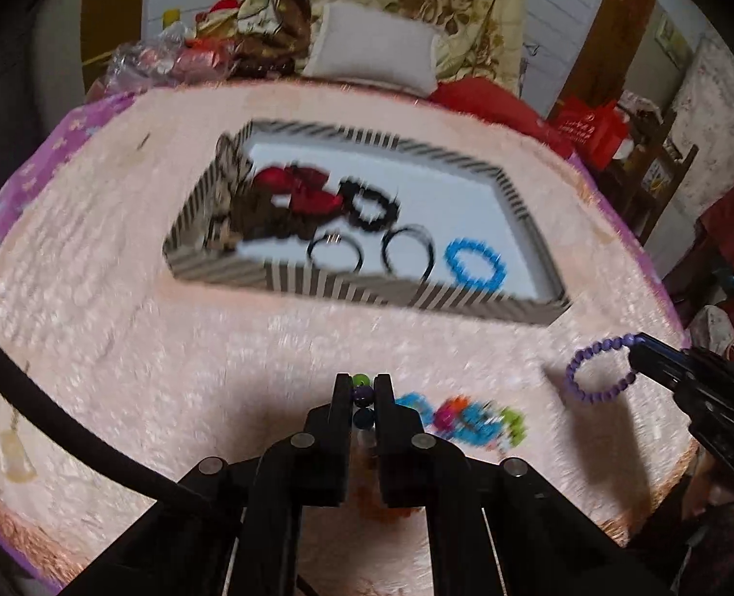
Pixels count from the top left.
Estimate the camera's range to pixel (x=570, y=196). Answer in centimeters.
That's 47.6 cm.
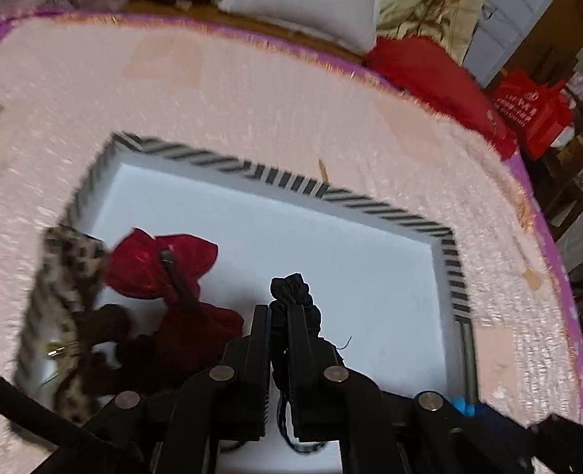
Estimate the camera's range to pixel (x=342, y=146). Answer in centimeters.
That's 35.0 cm.
